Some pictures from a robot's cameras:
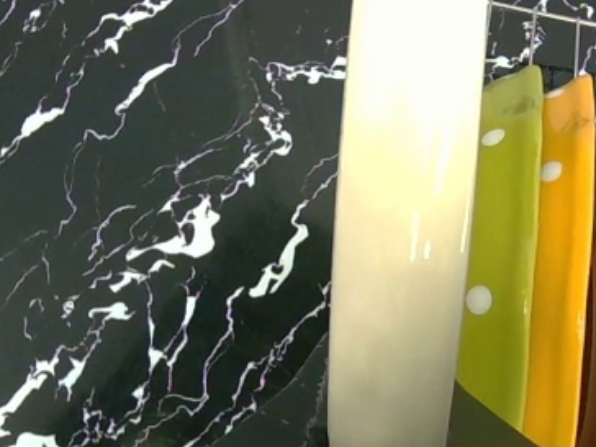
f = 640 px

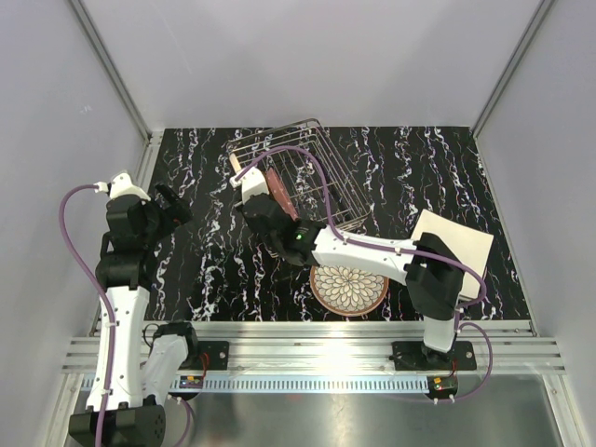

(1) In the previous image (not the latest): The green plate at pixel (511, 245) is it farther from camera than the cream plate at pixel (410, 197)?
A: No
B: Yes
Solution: B
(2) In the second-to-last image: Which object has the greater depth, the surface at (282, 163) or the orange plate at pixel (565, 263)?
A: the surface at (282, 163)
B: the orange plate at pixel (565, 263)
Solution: A
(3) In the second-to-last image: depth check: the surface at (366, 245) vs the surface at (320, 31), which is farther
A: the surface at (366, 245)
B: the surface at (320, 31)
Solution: B
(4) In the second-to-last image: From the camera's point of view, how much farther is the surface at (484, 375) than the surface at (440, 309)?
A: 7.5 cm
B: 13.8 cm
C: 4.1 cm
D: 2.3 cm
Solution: A
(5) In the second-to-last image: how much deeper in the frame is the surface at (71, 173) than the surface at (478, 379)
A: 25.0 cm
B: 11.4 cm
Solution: A
